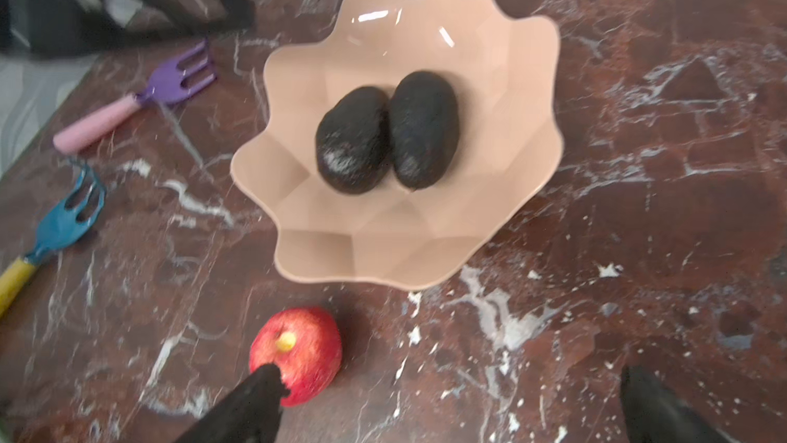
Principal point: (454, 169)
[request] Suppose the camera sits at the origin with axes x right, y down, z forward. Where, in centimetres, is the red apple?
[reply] [-9.5, 9.8, 22.5]
